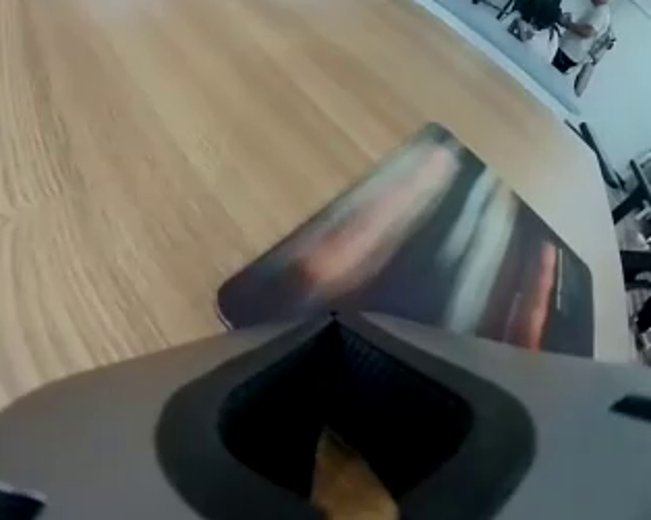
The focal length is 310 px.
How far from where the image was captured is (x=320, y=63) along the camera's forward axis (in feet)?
0.696

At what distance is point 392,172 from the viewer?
0.604 feet

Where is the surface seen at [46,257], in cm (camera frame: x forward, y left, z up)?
(8.7, 9.3, -0.6)

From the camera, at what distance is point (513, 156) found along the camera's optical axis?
28.9 centimetres

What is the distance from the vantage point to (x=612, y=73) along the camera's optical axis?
8.754 feet

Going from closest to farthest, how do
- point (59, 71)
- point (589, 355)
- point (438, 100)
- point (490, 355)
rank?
point (490, 355) → point (59, 71) → point (589, 355) → point (438, 100)

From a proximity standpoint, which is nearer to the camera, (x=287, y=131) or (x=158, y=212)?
(x=158, y=212)

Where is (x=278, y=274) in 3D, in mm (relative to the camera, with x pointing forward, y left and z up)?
(124, 18, -6)

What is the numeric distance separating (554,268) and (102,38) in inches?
13.81

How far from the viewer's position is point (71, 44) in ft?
0.382

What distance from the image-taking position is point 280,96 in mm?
173

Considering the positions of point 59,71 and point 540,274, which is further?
point 540,274

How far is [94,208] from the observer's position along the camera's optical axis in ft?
0.330

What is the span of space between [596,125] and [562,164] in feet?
15.323

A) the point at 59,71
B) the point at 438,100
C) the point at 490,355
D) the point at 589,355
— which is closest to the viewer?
the point at 490,355

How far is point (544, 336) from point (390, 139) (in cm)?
16.2

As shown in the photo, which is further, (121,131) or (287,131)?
(287,131)

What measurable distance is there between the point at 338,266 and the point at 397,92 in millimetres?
193

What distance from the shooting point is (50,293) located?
85mm

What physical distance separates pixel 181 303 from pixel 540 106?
0.679 metres

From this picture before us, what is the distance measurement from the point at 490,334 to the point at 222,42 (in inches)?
9.69

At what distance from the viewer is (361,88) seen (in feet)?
0.725

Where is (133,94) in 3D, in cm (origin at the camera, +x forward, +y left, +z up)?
(12.6, 9.8, 7.7)
